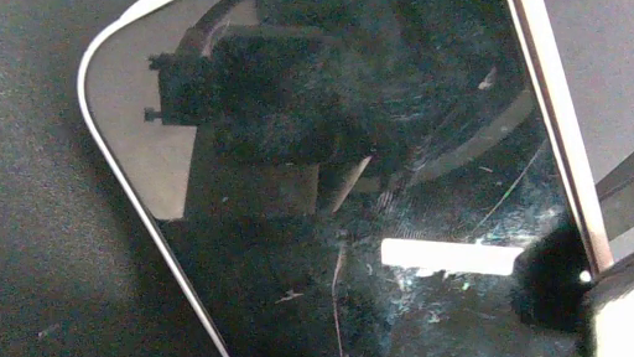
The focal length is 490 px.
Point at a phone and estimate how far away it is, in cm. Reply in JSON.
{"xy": [334, 129], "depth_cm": 9.3}
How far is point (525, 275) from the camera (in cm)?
9.7
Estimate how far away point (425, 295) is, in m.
0.099
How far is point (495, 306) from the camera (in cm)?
9.9
